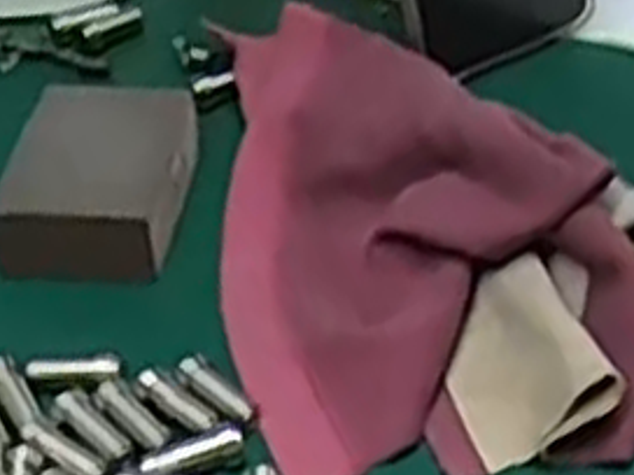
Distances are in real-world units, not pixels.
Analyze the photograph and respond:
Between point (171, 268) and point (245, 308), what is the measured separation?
5.4cm

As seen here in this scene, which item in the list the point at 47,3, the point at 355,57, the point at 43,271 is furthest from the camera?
the point at 47,3

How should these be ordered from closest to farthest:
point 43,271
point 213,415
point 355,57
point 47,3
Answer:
point 213,415
point 43,271
point 355,57
point 47,3

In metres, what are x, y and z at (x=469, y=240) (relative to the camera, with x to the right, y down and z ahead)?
(0.043, 0.001, 0.439)

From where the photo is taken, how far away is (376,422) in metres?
0.41

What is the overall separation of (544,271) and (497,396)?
4.2 centimetres

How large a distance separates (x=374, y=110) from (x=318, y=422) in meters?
0.11

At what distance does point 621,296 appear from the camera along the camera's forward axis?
422mm

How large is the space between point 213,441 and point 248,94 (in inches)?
6.49

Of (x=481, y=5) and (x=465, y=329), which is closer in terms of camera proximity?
(x=465, y=329)

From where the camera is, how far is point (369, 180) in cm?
47.9

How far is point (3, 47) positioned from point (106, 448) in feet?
0.71

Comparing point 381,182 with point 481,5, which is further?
point 481,5

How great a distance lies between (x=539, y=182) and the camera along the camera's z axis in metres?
0.43

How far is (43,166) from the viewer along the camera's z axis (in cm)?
47.6

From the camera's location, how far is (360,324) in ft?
1.44

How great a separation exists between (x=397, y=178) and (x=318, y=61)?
0.07 metres

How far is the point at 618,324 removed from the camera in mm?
417

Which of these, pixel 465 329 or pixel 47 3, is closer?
pixel 465 329

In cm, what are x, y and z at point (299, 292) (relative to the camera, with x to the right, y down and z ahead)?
(-0.5, 1.6, 45.4)

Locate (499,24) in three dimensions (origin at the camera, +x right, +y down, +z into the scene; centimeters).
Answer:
(7.0, -8.2, 59.6)

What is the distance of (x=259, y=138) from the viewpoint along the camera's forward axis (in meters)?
0.52

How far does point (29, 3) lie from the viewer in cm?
59.2
